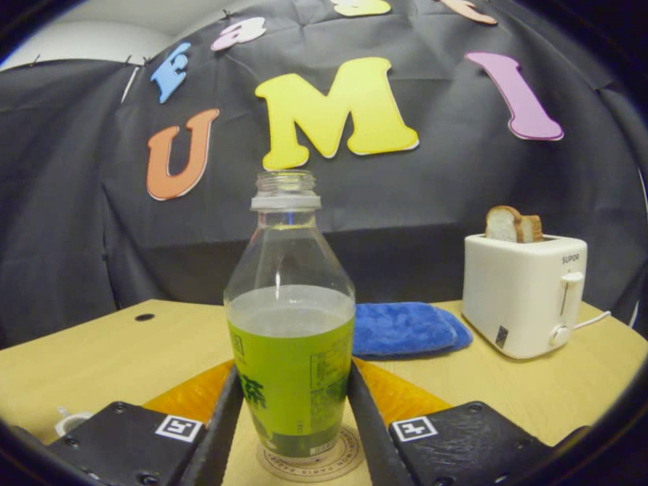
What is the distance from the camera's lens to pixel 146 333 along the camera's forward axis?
42.1 cm

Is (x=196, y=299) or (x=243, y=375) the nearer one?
(x=243, y=375)

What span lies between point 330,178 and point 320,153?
0.070 meters

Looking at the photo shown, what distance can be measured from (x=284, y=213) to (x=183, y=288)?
0.725m

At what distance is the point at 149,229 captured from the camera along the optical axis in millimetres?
711

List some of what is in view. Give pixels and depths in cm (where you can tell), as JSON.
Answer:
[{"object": "white toaster", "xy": [524, 293]}, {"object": "teapot", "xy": [68, 421]}, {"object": "round coaster", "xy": [343, 459]}, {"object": "worktop", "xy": [107, 362], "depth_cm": 27.0}, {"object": "folded blue towel", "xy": [406, 328], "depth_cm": 36.3}, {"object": "water bottle", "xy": [290, 331]}]

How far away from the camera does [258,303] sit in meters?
0.095

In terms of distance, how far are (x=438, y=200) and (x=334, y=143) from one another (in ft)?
0.849

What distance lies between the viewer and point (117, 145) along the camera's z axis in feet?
2.610

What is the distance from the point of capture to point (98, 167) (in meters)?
0.767

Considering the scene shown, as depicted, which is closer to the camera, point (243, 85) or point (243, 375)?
point (243, 375)

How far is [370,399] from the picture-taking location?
0.088 metres

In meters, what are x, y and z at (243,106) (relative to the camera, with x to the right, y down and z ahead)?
(-0.214, -0.440, 0.590)

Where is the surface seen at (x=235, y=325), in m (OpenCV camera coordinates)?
(-0.037, 0.040, 0.097)

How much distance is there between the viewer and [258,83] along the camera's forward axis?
22.45 inches

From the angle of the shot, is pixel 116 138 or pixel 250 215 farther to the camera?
pixel 116 138

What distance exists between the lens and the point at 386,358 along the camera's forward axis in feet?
1.046

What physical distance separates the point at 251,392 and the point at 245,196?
55.8cm
